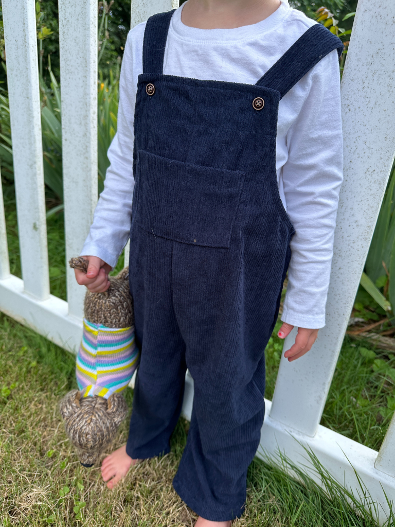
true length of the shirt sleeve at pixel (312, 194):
13 inches.
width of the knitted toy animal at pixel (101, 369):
3 inches.
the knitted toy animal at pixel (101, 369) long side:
12 inches.
